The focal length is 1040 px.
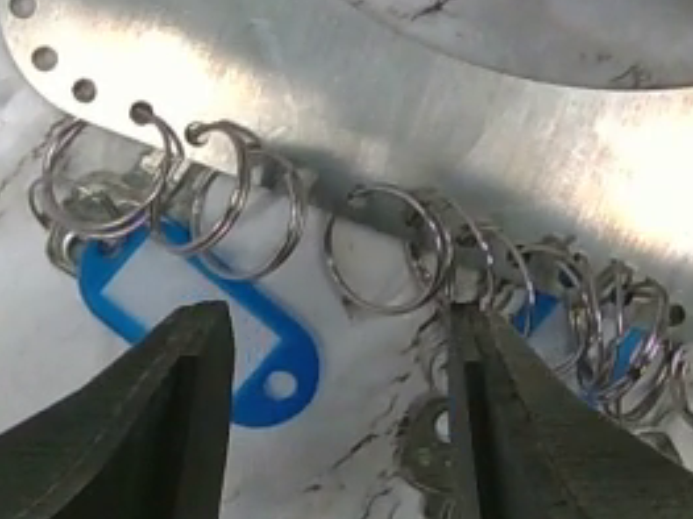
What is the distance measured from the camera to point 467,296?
18.8cm

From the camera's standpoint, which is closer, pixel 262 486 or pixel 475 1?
pixel 475 1

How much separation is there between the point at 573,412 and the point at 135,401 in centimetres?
4.4

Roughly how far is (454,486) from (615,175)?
0.064m

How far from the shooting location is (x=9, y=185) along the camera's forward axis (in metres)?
0.184

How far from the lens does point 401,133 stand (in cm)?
18.2

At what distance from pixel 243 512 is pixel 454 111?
85 millimetres

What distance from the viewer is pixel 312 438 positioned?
19.5 centimetres

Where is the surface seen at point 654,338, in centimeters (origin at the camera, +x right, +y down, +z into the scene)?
(5.7, 1.5, 19.0)

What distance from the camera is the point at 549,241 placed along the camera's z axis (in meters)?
0.186

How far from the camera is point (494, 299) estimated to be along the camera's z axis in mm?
188

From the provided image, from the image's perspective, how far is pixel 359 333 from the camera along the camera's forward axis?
190mm

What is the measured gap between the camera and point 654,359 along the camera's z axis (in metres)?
0.191

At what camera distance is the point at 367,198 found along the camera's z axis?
18.3cm

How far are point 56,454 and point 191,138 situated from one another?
9.7 cm

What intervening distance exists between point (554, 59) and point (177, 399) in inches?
3.82

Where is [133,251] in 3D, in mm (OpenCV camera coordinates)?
(-38, -2, 186)

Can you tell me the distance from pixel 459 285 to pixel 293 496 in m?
0.051

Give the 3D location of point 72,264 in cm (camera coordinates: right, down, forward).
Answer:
(-4.9, 0.1, 18.7)
